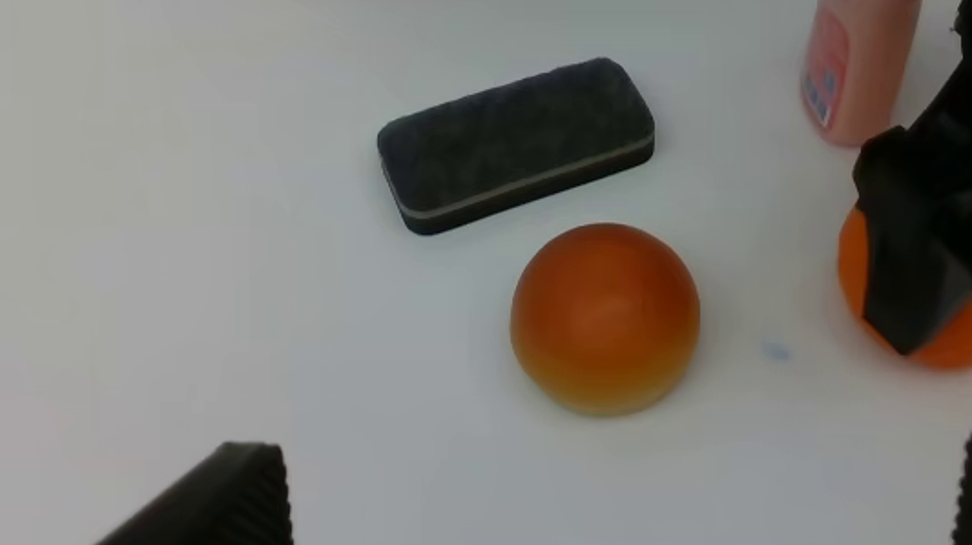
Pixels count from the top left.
A caption banner slides in from one edge of the photo. From which edge, top or bottom, must it come to cover the peach fruit at [604, 316] before the eraser? Answer: bottom
If the image were spun half a turn in its own plane, would the eraser lie to the right or left of the pink bottle at [863, 33]? Answer: right
Is it accurate to tell a viewer of this photo that the pink bottle at [863, 33] sits on the left side of the peach fruit at [604, 316]? Answer: no
